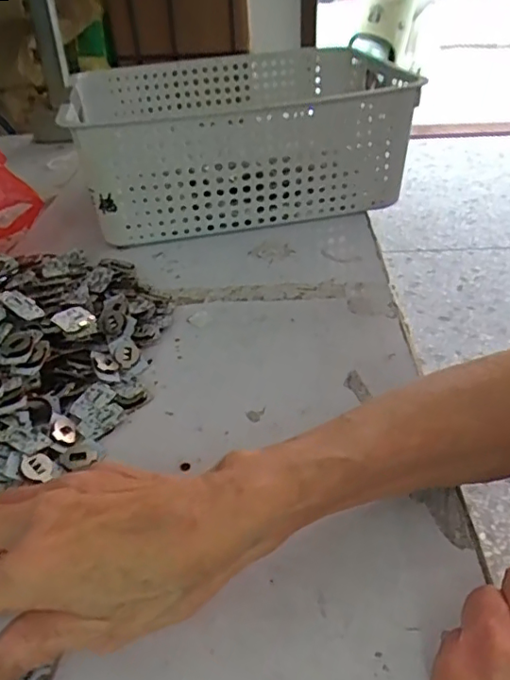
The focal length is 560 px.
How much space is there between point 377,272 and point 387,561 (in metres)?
0.283

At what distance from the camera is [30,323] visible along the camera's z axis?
36.9 cm

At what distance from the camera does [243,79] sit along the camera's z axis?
2.429 ft

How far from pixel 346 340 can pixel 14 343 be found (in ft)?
0.749

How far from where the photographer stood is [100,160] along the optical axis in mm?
510

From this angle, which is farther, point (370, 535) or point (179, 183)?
point (179, 183)

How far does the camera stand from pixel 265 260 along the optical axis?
1.743 ft

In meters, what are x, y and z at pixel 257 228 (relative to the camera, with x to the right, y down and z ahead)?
(0.002, -0.117, 0.583)

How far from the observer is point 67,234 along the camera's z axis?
0.622 m

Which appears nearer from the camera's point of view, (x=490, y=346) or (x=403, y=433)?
(x=403, y=433)

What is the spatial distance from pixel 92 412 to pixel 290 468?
0.172m

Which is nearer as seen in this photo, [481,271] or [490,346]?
[490,346]

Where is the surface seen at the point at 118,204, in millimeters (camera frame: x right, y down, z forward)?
(-132, -131, 537)

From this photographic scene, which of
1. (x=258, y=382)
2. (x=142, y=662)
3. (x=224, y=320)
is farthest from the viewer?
(x=224, y=320)

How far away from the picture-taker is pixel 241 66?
2.406 feet

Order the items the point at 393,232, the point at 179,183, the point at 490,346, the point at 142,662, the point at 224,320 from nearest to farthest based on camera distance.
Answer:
1. the point at 142,662
2. the point at 224,320
3. the point at 179,183
4. the point at 490,346
5. the point at 393,232

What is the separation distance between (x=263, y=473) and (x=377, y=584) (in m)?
0.082

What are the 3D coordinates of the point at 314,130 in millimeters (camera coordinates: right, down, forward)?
(57, -198, 528)

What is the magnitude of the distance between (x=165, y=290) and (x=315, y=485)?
0.983ft

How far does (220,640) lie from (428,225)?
8.928ft

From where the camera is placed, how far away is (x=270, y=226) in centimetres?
58.3

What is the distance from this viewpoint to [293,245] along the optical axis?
0.556m

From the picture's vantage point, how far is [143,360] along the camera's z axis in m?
0.402
